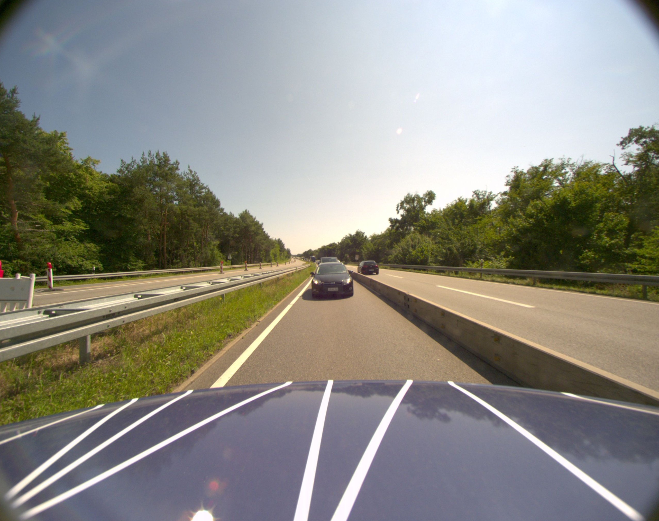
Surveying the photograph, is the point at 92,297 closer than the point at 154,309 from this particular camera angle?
No

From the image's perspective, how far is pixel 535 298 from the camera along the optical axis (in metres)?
8.88

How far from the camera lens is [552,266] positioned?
565 inches

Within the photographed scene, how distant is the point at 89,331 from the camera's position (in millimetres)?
2766

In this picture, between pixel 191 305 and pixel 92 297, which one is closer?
pixel 191 305

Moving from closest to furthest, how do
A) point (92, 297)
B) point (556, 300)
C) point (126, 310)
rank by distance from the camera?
point (126, 310) < point (556, 300) < point (92, 297)

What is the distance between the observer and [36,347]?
7.47ft

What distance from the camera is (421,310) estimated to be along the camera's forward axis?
5.66 m

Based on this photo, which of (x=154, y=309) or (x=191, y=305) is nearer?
(x=154, y=309)

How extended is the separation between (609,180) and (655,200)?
3.43 m

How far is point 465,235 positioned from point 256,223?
5530cm

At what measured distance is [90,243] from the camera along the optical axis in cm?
2610

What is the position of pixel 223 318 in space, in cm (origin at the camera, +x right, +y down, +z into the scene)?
(-262, 145, 581)

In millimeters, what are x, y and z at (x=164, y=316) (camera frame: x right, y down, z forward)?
(-2850, 963, 4051)

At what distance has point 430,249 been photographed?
113ft

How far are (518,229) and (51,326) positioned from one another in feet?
73.4

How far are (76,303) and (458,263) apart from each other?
91.7ft

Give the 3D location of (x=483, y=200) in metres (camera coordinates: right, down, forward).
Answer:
(25.21, -9.79, 38.35)

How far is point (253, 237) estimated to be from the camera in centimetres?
6292

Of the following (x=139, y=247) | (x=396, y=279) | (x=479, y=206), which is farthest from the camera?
(x=479, y=206)

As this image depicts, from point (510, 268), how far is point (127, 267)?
38.6 meters

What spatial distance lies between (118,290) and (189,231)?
25829 millimetres

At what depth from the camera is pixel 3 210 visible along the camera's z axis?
20.4 m
